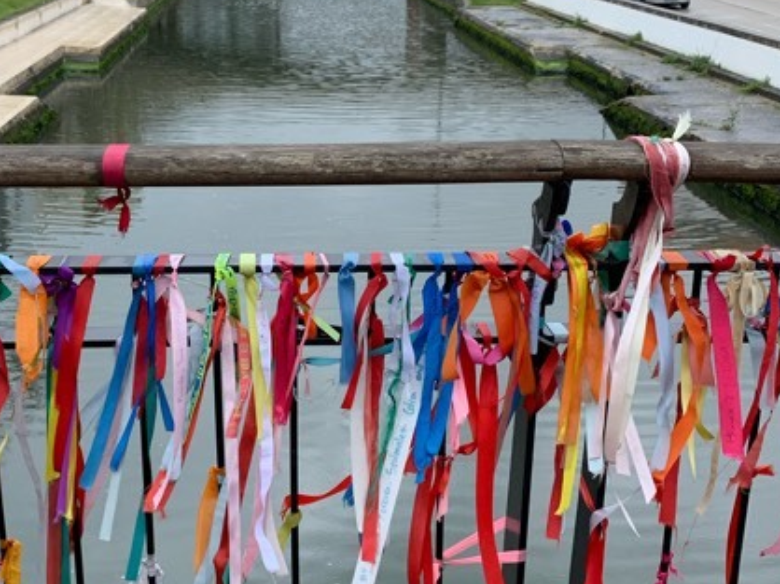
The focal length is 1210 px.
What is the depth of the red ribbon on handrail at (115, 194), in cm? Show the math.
Edges: (116, 143), (119, 232)
True span ≈ 15.6 cm
Span in the image = √((119 - 116)² + (232 - 143)²) = 89 px
Distance = focal length · true span / span in the image = 1210 · 15.6 / 89 = 212.1 cm
